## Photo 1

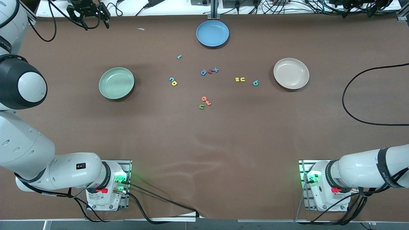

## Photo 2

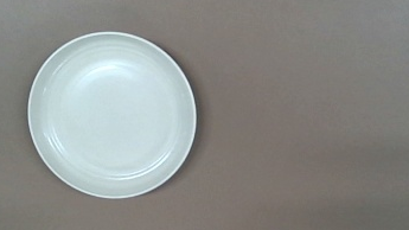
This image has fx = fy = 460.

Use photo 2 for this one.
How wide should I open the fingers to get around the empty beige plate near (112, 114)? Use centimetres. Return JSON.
{"answer_cm": 20.0}
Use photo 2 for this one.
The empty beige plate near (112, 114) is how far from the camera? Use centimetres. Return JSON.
{"answer_cm": 55.9}
